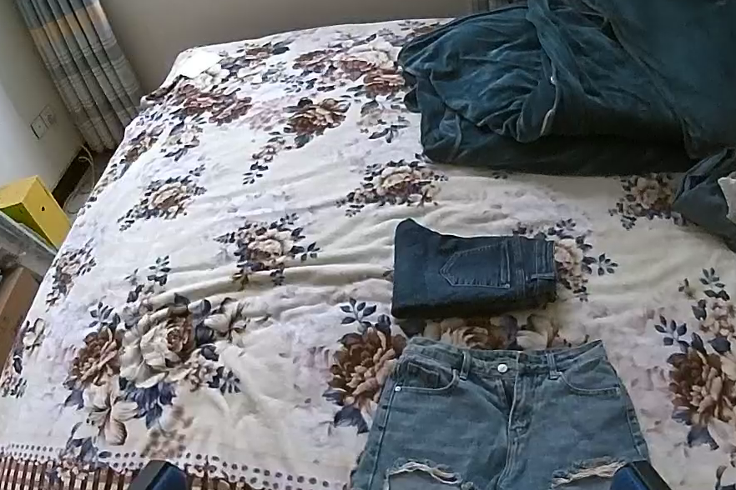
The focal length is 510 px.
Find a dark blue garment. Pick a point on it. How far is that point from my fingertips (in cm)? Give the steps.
Where the fingertips would meet: at (395, 447), depth ≈ 13.1 cm
Dark blue garment: at (441, 272), depth ≈ 89.9 cm
Forward = object depth - fingertip depth = 89.9 - 13.1 = 76.8 cm
Right of the fingertips ≈ 8.1 cm
Down from the fingertips ≈ -10.9 cm
Total distance = √(forward² + right² + down²) = √(76.8² + 8.1² + (-10.9)²) = 78.0 cm
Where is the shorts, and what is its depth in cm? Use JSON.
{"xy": [483, 446], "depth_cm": 72.9}
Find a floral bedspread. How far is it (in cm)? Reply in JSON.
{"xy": [209, 325], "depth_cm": 90.6}
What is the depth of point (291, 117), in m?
1.274
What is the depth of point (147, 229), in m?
1.093
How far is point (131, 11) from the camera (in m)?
1.658
